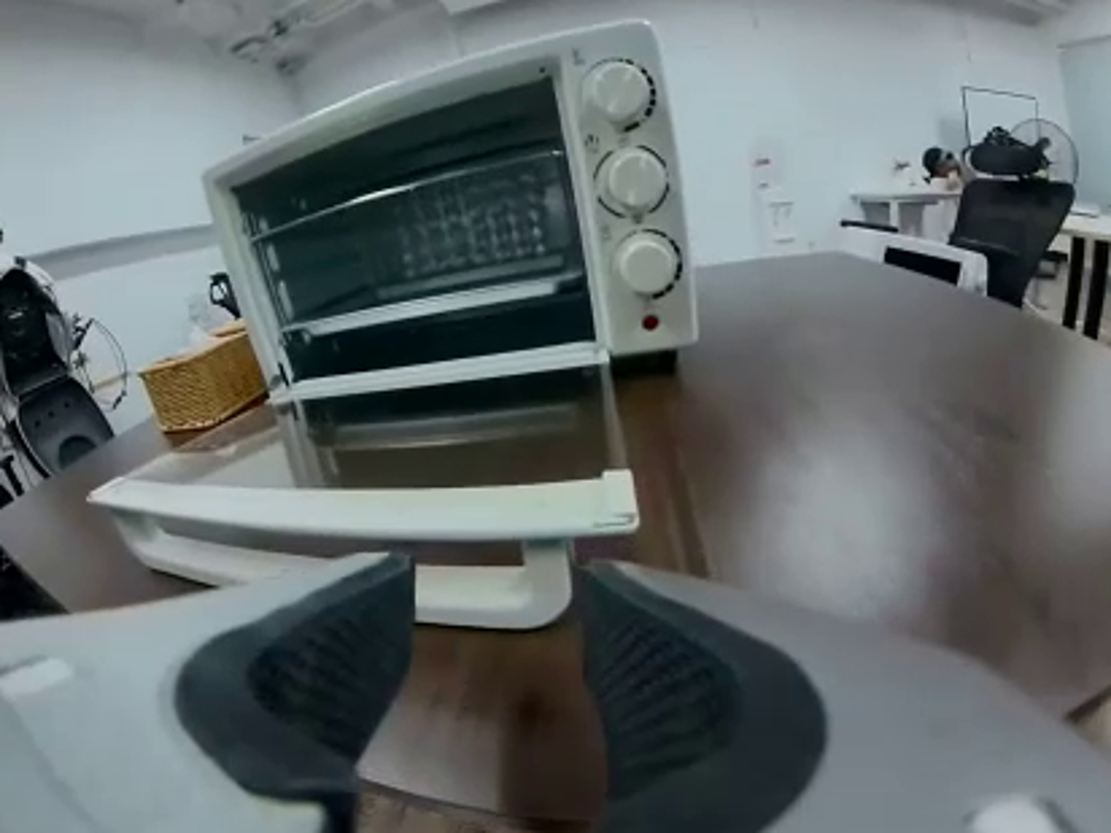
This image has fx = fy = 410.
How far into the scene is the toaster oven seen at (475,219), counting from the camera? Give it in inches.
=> Approximately 20.8 in.
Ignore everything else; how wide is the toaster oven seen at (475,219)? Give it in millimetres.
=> Approximately 249 mm.
